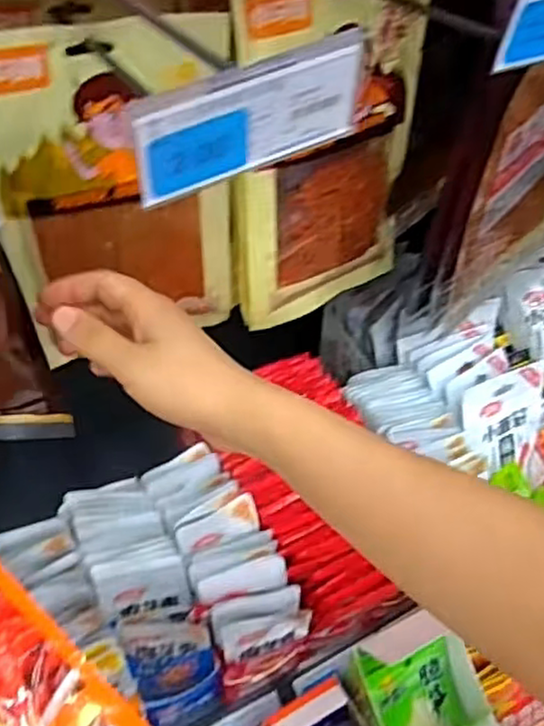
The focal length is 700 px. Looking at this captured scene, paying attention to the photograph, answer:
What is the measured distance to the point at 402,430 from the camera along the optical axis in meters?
0.63

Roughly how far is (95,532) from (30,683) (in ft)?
0.81

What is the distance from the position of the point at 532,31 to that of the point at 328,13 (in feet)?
0.64

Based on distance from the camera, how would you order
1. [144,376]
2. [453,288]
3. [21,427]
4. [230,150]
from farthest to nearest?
[453,288] > [21,427] > [144,376] > [230,150]

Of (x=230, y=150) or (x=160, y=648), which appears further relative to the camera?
(x=160, y=648)

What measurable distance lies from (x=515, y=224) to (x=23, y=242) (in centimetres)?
41.7

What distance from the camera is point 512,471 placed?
639 millimetres

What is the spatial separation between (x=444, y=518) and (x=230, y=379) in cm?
12.9

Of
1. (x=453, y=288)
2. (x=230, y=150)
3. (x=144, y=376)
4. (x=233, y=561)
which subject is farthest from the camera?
(x=453, y=288)

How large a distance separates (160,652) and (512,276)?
1.841 ft

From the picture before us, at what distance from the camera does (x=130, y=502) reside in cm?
56.7

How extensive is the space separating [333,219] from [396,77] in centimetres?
11.0

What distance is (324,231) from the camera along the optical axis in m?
0.57

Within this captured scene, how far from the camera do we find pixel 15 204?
1.552 feet

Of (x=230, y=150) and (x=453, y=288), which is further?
(x=453, y=288)

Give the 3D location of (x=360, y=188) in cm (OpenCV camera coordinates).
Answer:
(7.0, -13.6, 57.0)

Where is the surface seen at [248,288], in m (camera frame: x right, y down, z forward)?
(-0.019, -0.059, 0.570)

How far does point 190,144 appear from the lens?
0.27m

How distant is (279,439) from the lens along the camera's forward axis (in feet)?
1.15

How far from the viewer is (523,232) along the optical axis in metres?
0.66

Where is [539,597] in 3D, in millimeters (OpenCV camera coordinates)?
(112, 98, 287)

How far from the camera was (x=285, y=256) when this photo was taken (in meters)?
0.57

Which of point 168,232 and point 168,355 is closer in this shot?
point 168,355
